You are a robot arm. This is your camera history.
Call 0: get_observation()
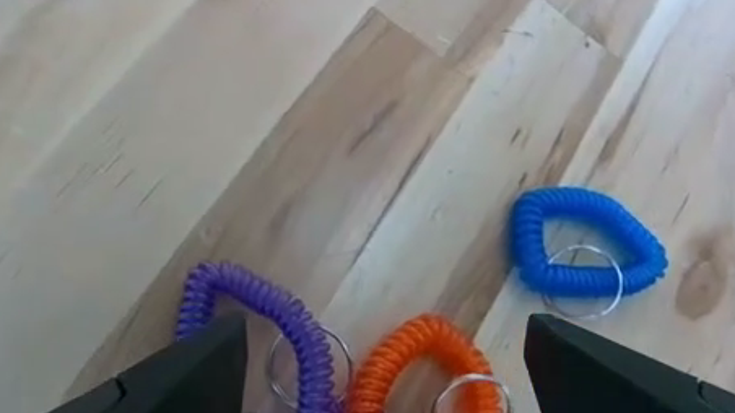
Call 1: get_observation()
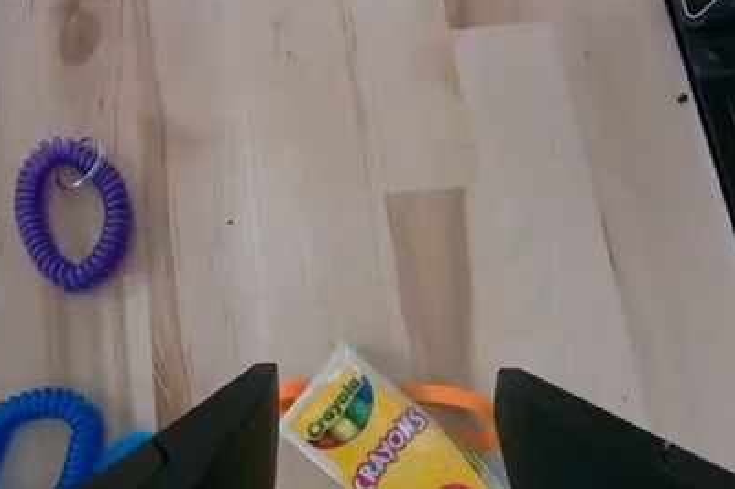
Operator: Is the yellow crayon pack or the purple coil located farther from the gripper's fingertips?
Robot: The purple coil.
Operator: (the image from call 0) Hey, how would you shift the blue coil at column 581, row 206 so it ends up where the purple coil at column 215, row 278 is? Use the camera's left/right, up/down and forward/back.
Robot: Left by 11.4 centimeters / down by 2.3 centimeters / back by 3.2 centimeters.
